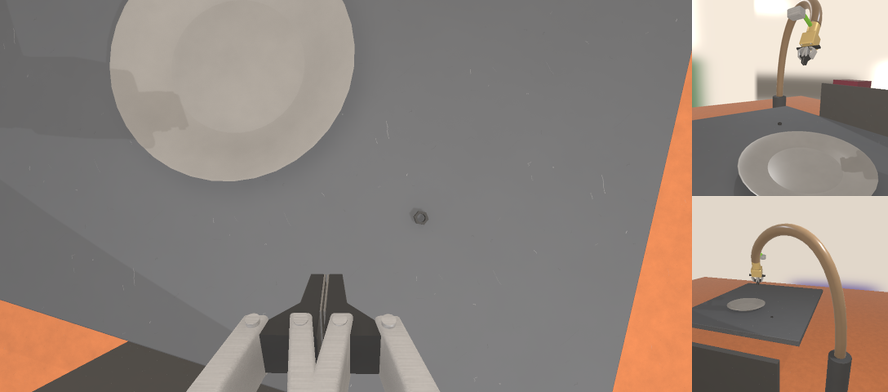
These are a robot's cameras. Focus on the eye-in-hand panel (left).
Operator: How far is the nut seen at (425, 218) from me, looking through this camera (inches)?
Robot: 13.1
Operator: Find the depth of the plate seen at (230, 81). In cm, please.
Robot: 35.7
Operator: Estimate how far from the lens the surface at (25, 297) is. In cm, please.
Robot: 36.2
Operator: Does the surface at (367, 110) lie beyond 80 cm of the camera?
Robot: no
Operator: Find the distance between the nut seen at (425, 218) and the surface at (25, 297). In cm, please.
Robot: 44.3
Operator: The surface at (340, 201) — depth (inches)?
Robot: 13.6
